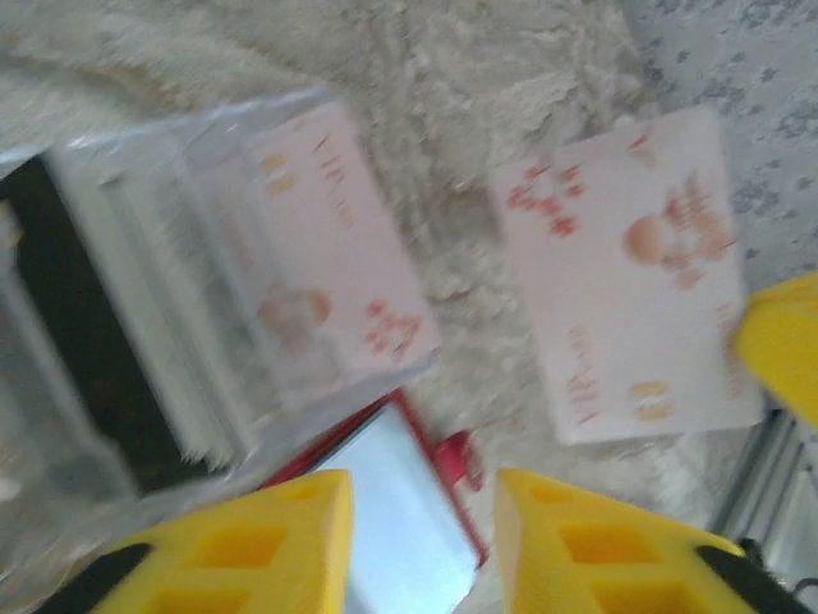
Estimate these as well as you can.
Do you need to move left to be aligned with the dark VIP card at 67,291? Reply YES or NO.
YES

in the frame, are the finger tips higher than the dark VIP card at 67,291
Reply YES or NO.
NO

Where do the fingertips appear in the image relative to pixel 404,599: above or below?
above

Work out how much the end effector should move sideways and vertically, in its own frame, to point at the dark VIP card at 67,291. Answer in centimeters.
9.0 left, 2.1 up

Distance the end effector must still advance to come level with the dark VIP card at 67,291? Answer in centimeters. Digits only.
4.6

